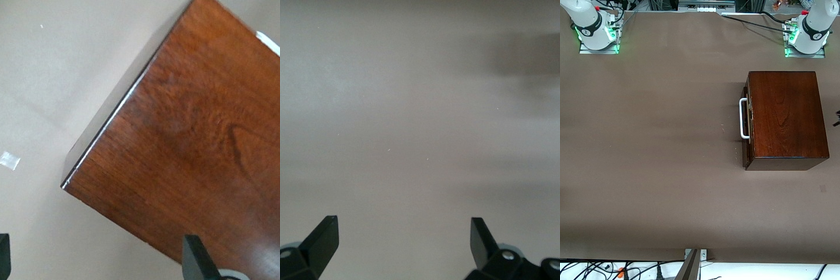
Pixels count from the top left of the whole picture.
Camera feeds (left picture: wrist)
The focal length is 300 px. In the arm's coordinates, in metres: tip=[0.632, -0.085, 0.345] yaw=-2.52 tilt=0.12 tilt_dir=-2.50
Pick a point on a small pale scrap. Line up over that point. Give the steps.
Small pale scrap: pixel (9, 160)
Where the gripper would land: (88, 179)
Error right in the image ≈ -0.128 m
Error up in the image ≈ -0.014 m (measured parallel to the ground, though from here the point appears above the landing spot)
Image right, in the arm's axes = (cos(yaw), sin(yaw)) = (cos(-2.52), sin(-2.52)) = (-0.813, -0.582)
Image up, in the arm's axes = (-sin(yaw), cos(yaw)) = (0.582, -0.813)
Move = error right · image right + error up · image up = -0.128 · (-0.813, -0.582) + (-0.014) · (0.582, -0.813) = (0.096, 0.086) m
Target = tip + move = (0.632, -0.085) + (0.096, 0.086) = (0.728, 0.001) m
Distance to move = √(0.096² + 0.086²) = 0.129 m
Lined up to begin with (within 0.02 m)? 0.129 ≥ 0.02, so no
